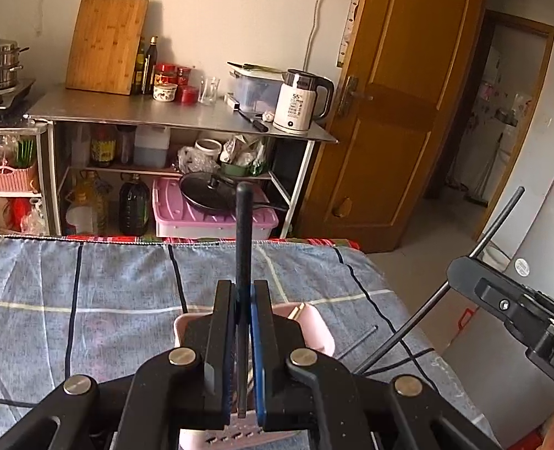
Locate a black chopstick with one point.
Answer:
(243, 235)

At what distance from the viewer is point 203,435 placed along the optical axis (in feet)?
0.91

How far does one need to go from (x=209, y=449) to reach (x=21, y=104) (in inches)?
51.14

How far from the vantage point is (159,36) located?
4.164 ft

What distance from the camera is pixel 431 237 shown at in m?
2.50

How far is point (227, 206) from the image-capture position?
4.536 ft

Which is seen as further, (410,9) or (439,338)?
(439,338)

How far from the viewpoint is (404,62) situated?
53.95 inches

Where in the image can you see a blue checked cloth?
(56, 312)

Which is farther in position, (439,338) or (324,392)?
(439,338)

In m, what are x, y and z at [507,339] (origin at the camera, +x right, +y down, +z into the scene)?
(0.734, 0.368, 0.843)

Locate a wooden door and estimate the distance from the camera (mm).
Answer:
[402,114], 1538 mm

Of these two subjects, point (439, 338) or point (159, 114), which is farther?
point (439, 338)

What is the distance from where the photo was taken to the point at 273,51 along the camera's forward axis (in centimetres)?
149.5

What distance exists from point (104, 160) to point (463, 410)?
154.8 centimetres

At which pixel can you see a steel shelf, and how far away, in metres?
(183, 114), 1.213 metres

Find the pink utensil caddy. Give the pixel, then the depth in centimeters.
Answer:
[317,331], 34.1 centimeters

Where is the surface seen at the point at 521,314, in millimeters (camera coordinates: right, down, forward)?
(118, 44, 126)

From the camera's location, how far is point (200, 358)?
8.1 centimetres

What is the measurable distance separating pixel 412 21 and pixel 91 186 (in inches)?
66.26

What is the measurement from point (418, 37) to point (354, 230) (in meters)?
1.09

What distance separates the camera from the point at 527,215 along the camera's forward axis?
85.81 inches
